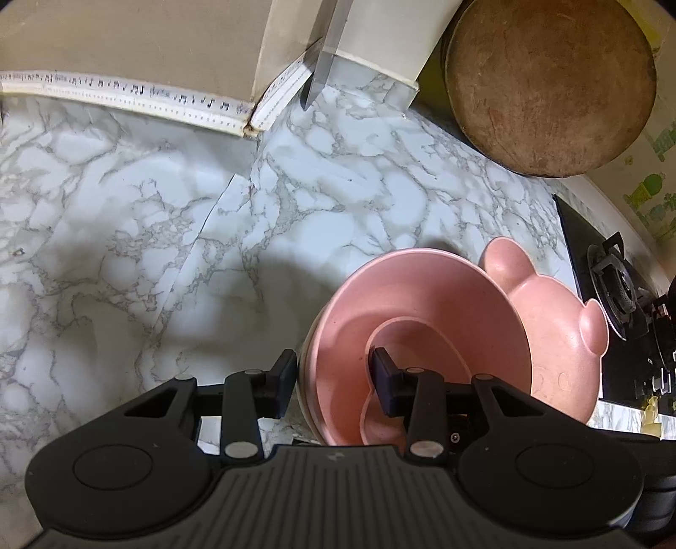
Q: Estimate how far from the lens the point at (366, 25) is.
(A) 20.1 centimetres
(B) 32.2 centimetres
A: B
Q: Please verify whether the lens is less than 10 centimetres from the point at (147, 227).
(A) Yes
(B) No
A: B
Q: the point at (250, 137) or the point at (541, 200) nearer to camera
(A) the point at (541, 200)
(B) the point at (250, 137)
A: B
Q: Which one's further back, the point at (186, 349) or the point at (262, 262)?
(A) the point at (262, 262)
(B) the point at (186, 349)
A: A
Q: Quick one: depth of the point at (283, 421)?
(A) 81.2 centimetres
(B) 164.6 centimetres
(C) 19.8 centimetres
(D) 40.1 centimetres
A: C
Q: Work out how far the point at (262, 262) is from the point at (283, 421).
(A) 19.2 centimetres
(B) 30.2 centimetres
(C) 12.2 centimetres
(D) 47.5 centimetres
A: C
